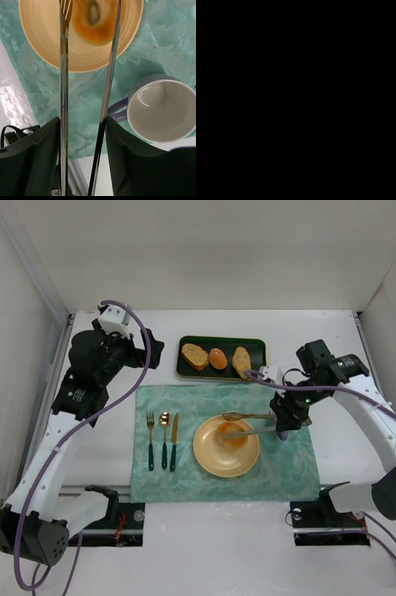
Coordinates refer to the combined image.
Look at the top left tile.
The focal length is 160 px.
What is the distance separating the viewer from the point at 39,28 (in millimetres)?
277

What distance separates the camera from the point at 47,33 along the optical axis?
11.06 inches

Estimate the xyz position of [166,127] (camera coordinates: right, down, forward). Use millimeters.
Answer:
(91, 39, 220)

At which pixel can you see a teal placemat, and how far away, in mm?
[153,53], 267 mm

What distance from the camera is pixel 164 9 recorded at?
9.72 inches

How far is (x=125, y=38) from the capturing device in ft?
0.83

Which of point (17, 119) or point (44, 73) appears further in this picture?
point (17, 119)

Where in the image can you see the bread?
(94,18)

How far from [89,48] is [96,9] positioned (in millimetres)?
63

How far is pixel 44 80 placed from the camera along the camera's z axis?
31.2 centimetres

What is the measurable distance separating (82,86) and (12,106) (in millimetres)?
172

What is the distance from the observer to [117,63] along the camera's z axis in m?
0.28

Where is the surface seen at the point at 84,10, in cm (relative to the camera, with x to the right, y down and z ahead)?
(-2.0, -12.9, 23.6)

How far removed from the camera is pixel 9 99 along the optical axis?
0.34 m

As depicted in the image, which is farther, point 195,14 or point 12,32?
point 12,32

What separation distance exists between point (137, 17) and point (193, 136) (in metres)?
0.23

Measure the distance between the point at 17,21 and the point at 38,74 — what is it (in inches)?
4.06

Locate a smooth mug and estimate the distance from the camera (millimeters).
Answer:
(164,111), 250 millimeters

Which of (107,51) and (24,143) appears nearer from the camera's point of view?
(24,143)

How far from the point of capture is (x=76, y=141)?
1.123 feet
